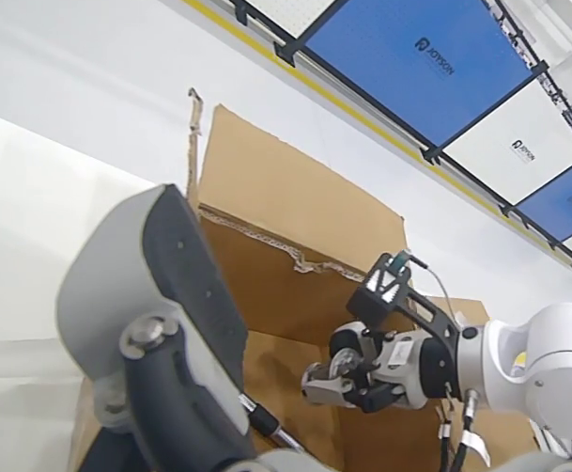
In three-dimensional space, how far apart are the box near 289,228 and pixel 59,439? Around 25.1 centimeters.
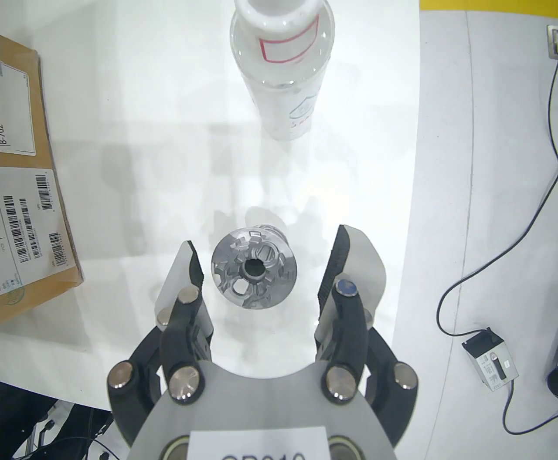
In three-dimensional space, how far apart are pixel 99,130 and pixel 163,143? Around 6.4 centimeters.
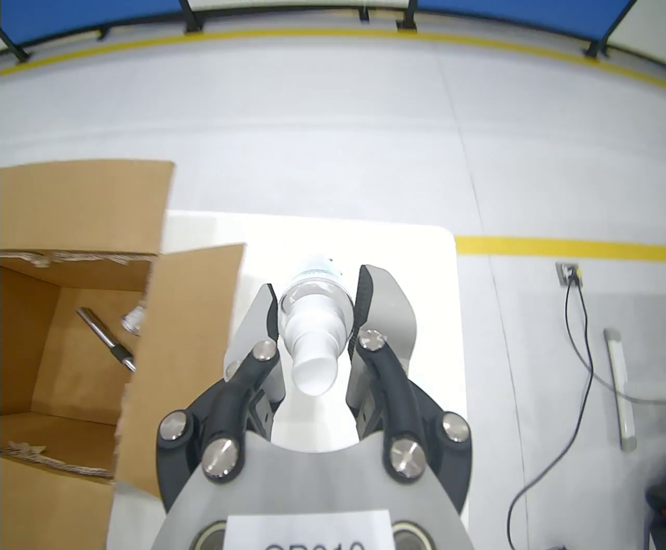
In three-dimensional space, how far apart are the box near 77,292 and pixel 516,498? Around 136.9 centimeters.
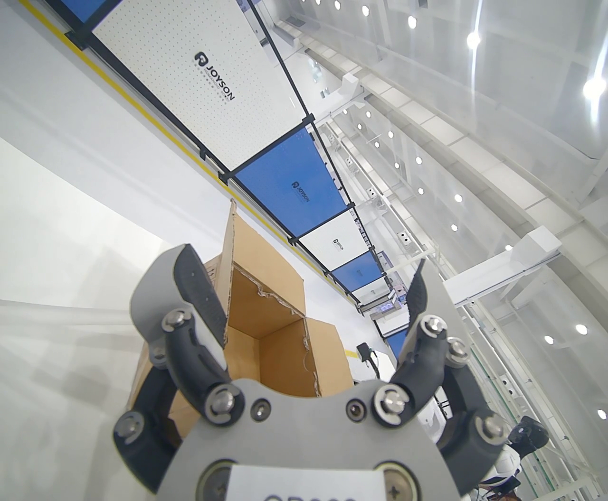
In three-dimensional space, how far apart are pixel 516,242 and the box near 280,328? Around 875.7 centimeters.
